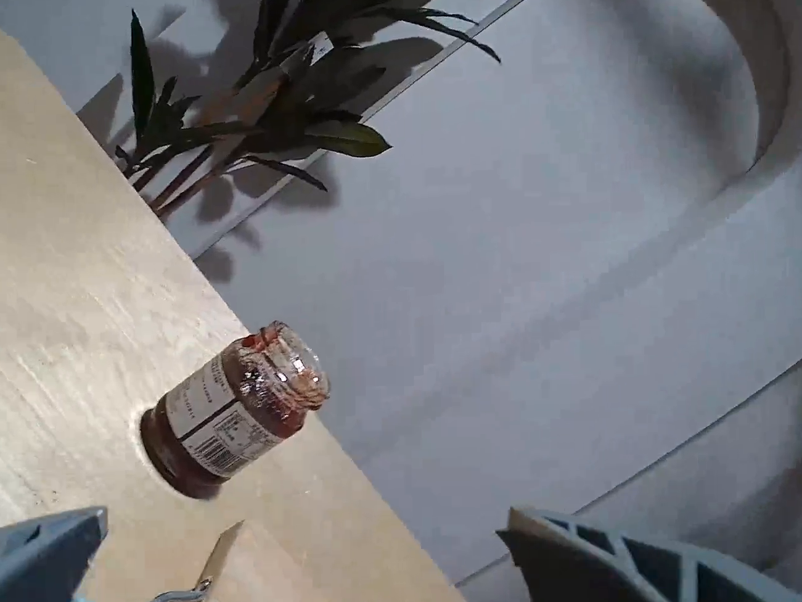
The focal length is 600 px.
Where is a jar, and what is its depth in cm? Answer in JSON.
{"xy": [247, 400], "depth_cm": 29.1}
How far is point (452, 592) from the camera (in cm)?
58.2
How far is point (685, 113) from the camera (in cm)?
163.2
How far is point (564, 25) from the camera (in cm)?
160.5
